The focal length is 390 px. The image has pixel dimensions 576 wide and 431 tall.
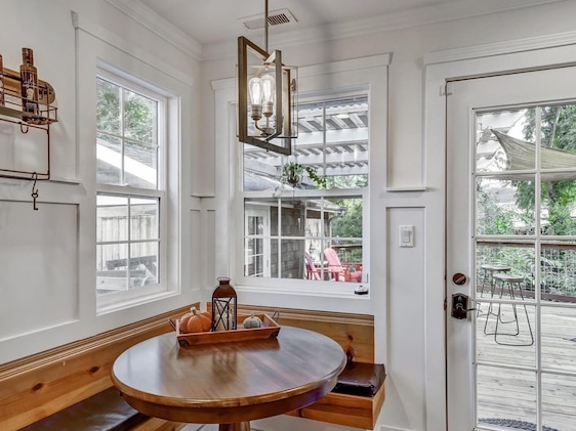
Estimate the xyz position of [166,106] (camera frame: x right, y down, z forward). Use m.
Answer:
(-0.81, -0.73, 2.64)

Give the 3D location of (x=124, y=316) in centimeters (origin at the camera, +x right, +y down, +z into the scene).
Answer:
(-90, 56, 214)

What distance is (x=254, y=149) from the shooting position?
281cm

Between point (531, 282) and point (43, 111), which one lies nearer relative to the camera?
point (43, 111)

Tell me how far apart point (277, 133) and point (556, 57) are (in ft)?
5.29

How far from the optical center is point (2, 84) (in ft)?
4.97

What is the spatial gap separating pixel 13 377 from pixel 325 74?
2263 millimetres

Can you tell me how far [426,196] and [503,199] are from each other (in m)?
0.41

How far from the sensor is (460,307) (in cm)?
216

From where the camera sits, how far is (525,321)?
2.06m

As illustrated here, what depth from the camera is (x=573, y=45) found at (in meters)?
1.97

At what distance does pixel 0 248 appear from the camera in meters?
1.61

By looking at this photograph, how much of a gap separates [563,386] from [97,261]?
2.57 m

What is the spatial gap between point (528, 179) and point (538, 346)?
2.97 feet

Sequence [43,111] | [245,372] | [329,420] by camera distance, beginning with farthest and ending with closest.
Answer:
[329,420], [43,111], [245,372]

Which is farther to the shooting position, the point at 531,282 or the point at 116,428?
the point at 531,282

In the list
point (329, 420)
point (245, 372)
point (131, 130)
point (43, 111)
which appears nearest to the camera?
point (245, 372)

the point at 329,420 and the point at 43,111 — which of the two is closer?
the point at 43,111

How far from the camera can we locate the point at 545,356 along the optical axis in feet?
6.57

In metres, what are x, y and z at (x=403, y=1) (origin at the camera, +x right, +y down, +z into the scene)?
(0.65, -1.21, 2.19)

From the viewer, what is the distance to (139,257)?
2.42 metres

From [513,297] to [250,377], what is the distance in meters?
1.58

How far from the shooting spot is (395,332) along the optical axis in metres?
2.29
